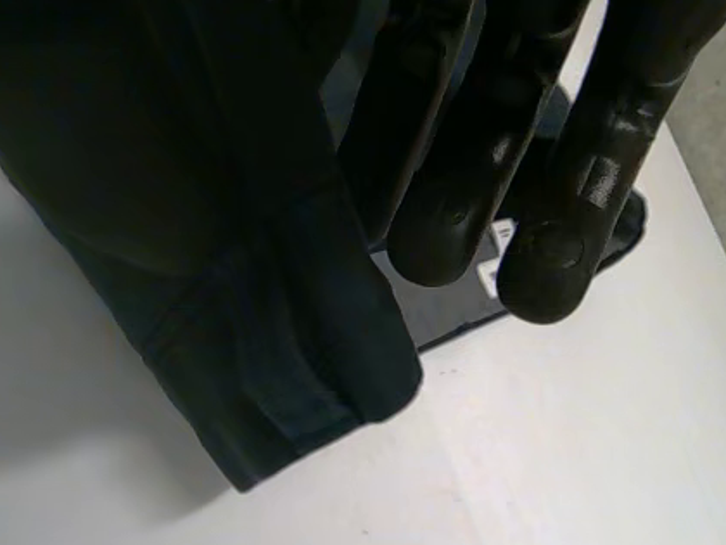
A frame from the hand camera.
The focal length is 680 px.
- For the log: distance between pixel 662,336 and pixel 97,526, in centimetres? Format: JSON
- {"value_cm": 41.1}
- distance from camera to pixel 97,526, in centimetres? Format: JSON
- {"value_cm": 15.4}
- Along the viewing direction, how far away is pixel 19,518, in centimetres? Format: JSON
- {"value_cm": 14.3}
- How much extra depth does pixel 669,237 have over pixel 662,336, in centimetres? Format: JSON
- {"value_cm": 10.0}
- distance camera pixel 82,448
Report lengths in centimetres. Format: JSON
- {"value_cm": 15.8}
